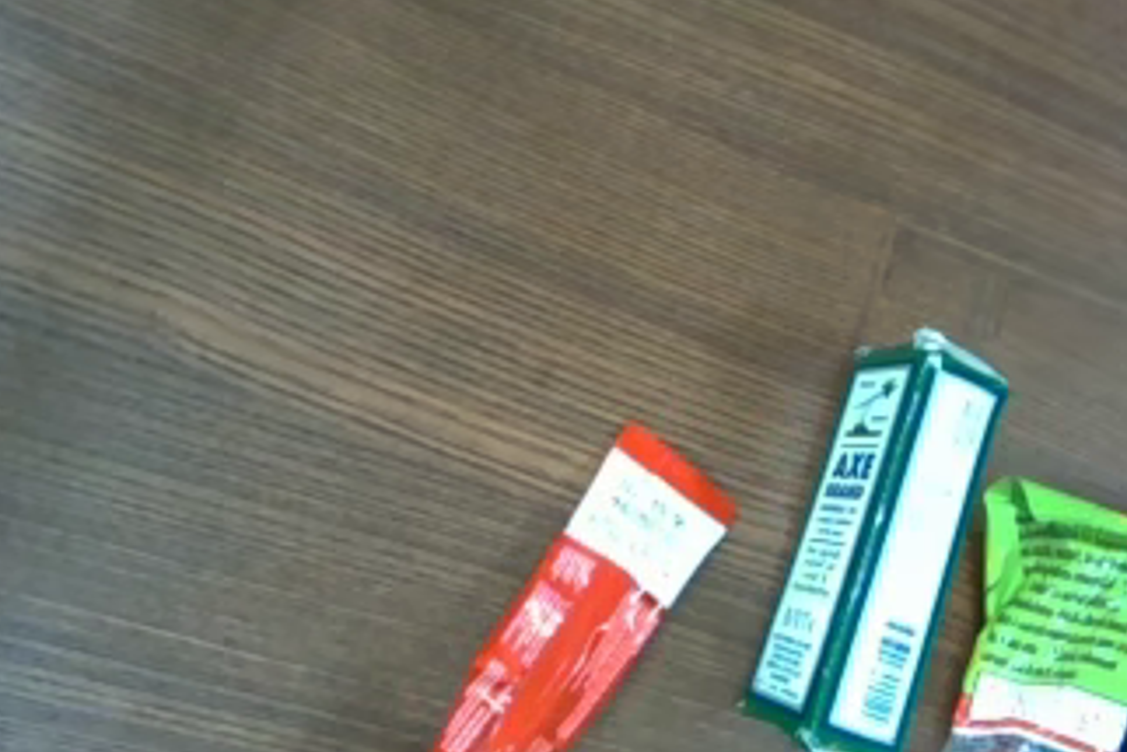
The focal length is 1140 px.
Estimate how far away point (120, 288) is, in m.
0.250
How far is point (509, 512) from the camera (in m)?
0.268
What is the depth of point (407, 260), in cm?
26.8
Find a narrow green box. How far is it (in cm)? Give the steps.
Location: (834, 683)
Opposite edges: (815, 750), (949, 345)
Span in the image = √((949 − 815)² + (750 − 345)²) = 427 px
Real span ≈ 9.7 cm
Distance from the camera = focal length × real span / span in the image = 1140 × 9.7 / 427 = 25.9 cm
